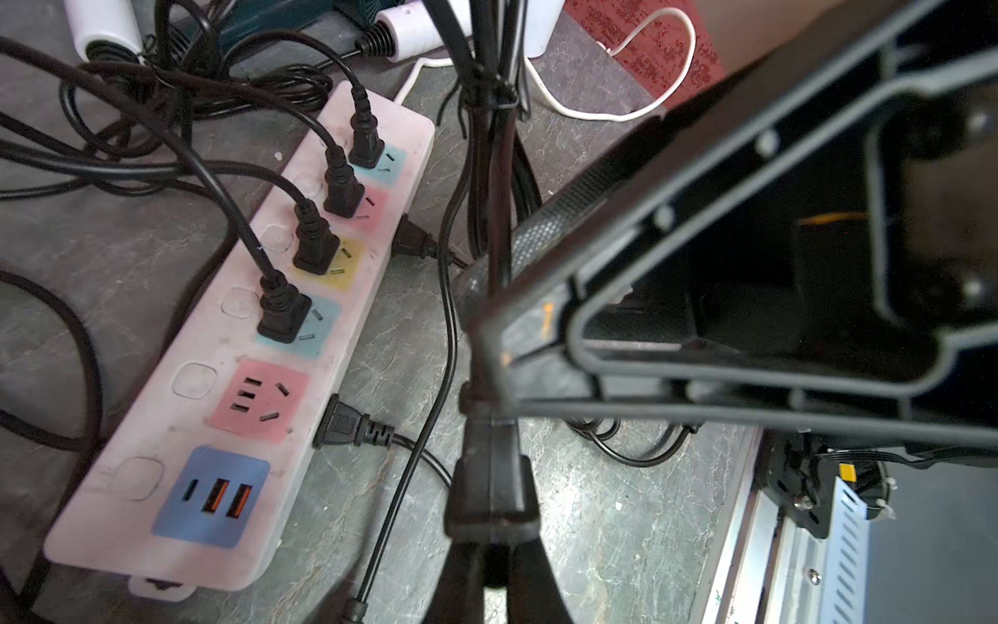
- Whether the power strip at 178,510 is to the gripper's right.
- Nope.
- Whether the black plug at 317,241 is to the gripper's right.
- Nope.
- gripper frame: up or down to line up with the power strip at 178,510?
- Move down.
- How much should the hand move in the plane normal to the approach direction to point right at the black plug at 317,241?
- It's 10 cm left and 3 cm up in the gripper's frame.
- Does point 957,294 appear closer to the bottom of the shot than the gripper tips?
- Nope.
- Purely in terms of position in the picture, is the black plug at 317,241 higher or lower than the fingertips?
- The black plug at 317,241 is higher in the picture.
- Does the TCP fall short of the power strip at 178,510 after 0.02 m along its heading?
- Yep.
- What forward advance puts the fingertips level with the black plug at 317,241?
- Close to 13 cm.
